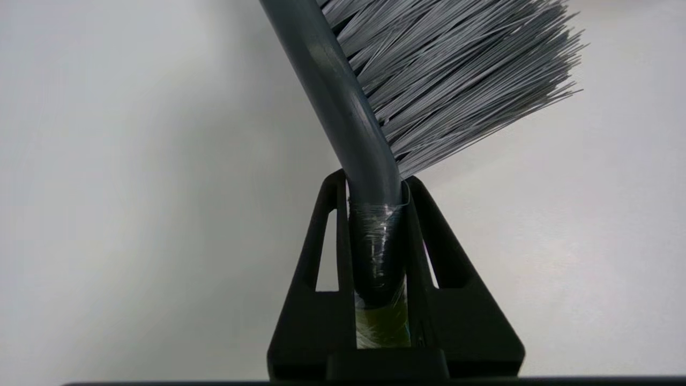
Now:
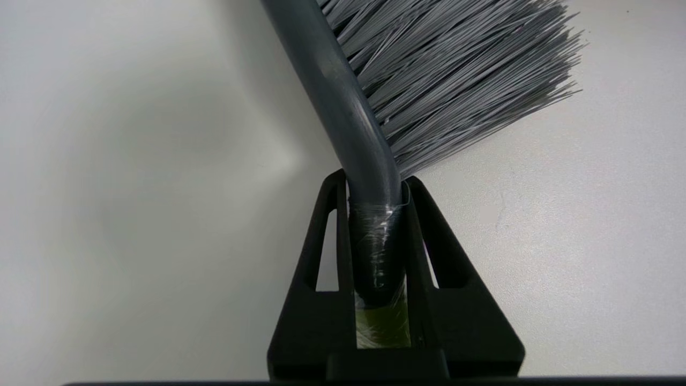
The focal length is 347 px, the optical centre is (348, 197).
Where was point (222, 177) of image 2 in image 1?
[242, 101]
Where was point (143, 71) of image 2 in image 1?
[196, 26]
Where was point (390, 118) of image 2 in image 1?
moved
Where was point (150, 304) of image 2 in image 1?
[184, 188]
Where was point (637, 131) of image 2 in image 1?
hidden
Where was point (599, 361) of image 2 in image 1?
[504, 250]
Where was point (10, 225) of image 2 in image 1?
[98, 128]
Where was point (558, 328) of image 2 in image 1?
[474, 224]
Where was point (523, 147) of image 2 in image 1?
hidden
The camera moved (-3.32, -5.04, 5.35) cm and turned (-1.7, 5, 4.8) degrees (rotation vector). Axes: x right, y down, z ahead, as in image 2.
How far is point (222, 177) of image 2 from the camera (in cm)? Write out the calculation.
In image 1: (242, 101)
Lens distortion: small
Without the rotation = (242, 101) rotated by (1.7, -5, -4.8) degrees = (198, 97)
Shift in y = 97 - 177 = -80 px
Pixels from centre = 97 - 197 = -100 px
Depth = (focal length * move down - pixels from centre * move ahead) / shift = (347 * (-5.04) - (-100) * 5.35) / (-80) = (-1748.88 - (-535)) / (-80) = -1213.88 / (-80) = 15.2 cm
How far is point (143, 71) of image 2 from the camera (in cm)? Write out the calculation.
In image 1: (196, 26)
Lens distortion: small
Without the rotation = (196, 26) rotated by (1.7, -5, -4.8) degrees = (140, 20)
Shift in y = 20 - 71 = -51 px
Pixels from centre = 20 - 197 = -177 px
Depth = (focal length * move down - pixels from centre * move ahead) / shift = (347 * (-5.04) - (-177) * 5.35) / (-51) = (-1748.88 - (-946.95)) / (-51) = -801.93 / (-51) = 15.7 cm
